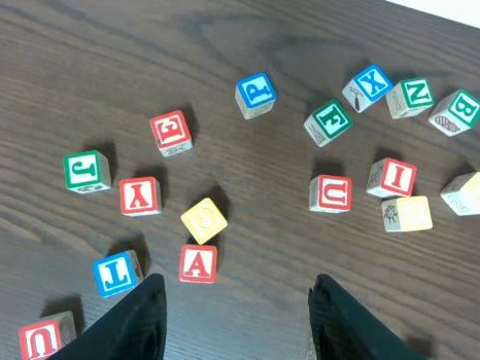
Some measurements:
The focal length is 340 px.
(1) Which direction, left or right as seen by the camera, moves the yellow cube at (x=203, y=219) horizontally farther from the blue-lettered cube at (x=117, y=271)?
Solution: right
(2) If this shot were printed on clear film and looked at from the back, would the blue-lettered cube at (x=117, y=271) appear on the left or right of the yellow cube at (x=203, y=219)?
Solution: right
